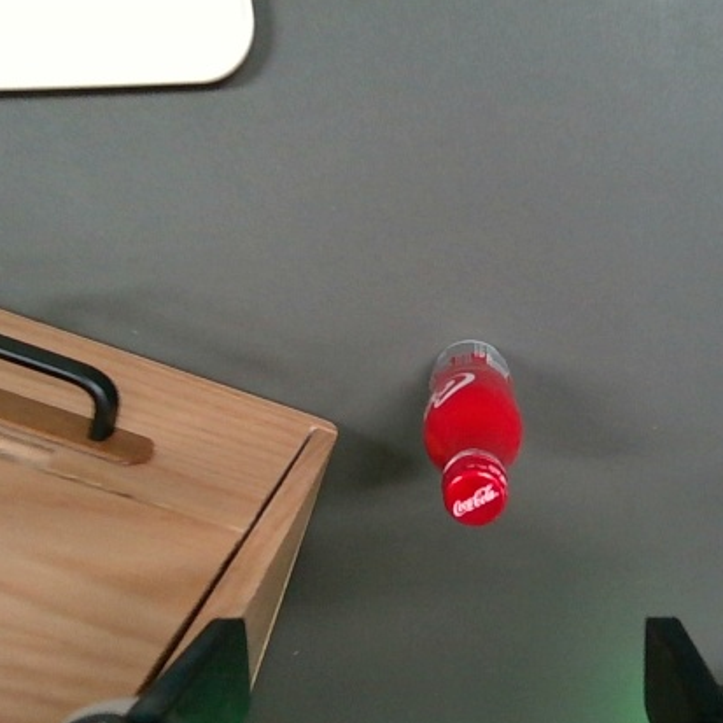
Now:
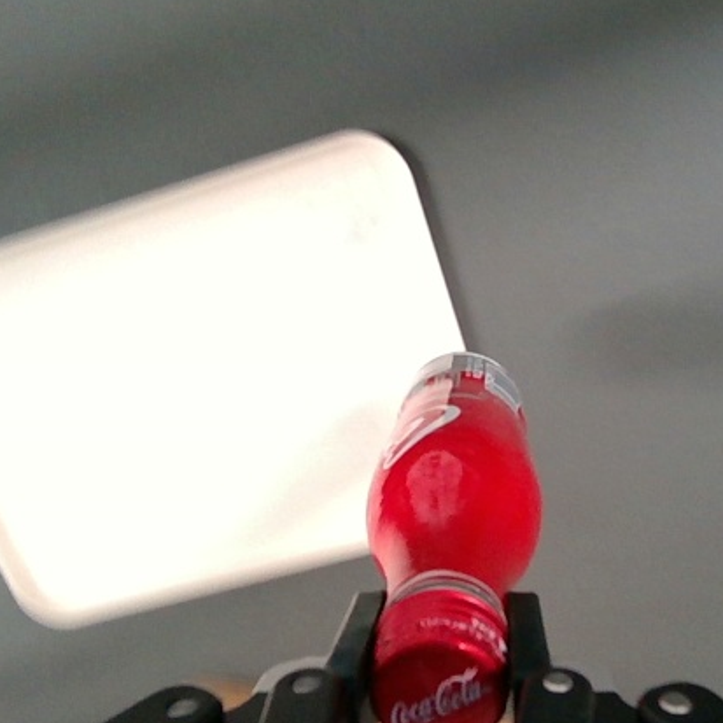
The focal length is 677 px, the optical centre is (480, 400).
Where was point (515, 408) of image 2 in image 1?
moved
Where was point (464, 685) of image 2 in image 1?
moved
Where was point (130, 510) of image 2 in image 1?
out of view
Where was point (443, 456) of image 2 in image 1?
moved
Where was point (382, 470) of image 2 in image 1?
moved
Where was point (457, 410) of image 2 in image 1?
moved
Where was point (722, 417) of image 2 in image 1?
[526, 23]
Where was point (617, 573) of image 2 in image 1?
[376, 203]
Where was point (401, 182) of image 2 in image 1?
out of view
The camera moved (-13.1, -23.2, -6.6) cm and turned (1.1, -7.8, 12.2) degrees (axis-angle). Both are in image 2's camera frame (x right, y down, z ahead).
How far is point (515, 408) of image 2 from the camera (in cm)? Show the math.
Same point in image 1: it moved, so can't triangulate
Depth ≈ 24.0 cm
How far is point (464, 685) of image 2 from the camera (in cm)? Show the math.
Same point in image 1: it moved, so can't triangulate
Depth ≈ 12.0 cm
